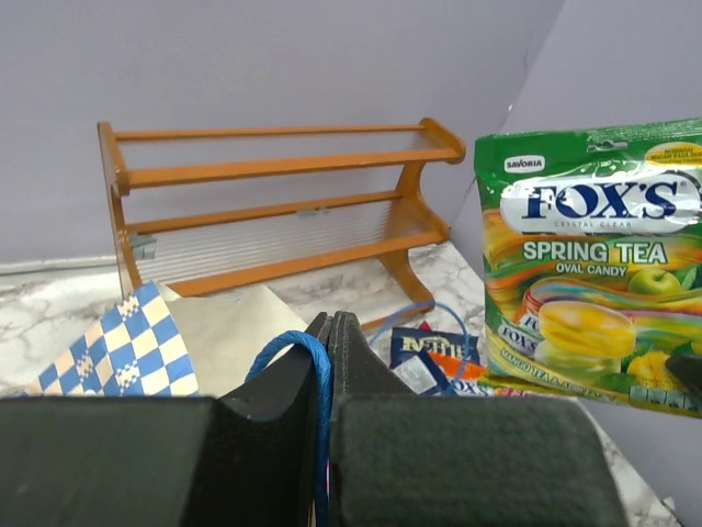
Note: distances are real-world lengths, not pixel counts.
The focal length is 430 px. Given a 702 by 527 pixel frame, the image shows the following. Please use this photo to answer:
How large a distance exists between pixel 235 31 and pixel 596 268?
21.06 inches

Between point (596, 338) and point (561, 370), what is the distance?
3.0cm

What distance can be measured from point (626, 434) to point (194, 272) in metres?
0.742

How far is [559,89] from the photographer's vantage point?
771 mm

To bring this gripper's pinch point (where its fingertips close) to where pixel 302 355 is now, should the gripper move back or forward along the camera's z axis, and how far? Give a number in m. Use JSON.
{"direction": "back", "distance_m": 0.047}

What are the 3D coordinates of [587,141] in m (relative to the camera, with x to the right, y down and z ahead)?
(0.132, -0.073, 0.243)

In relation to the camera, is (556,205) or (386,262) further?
(386,262)

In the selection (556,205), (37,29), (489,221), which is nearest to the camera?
(556,205)

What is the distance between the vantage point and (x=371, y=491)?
2.9 cm

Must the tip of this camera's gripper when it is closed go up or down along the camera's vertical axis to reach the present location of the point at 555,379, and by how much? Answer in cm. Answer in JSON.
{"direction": "down", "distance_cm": 5.0}

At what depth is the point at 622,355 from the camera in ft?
0.797

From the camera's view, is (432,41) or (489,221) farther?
(432,41)

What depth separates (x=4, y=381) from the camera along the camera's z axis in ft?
1.748

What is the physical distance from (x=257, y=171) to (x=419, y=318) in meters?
0.437

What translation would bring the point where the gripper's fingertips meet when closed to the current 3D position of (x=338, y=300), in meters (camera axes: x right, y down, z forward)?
(-0.023, 0.037, 0.631)

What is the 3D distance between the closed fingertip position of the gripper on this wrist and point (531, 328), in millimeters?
172

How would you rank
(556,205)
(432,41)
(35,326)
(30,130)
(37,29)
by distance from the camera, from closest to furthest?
(556,205) → (37,29) → (30,130) → (35,326) → (432,41)

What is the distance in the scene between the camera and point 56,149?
0.572 m

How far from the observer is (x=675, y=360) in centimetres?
22.7

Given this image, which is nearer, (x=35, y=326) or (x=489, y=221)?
(x=489, y=221)

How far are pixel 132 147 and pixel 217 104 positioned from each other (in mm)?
174

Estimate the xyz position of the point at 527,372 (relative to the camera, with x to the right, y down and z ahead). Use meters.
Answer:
(0.112, 0.067, 0.278)

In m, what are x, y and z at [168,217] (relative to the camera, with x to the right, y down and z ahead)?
(-0.282, -0.077, 0.646)

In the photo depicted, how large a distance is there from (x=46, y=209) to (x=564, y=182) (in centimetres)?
68.6

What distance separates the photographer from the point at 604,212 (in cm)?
23.3

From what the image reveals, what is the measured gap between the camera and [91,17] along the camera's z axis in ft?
1.605

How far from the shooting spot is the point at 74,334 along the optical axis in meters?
0.601
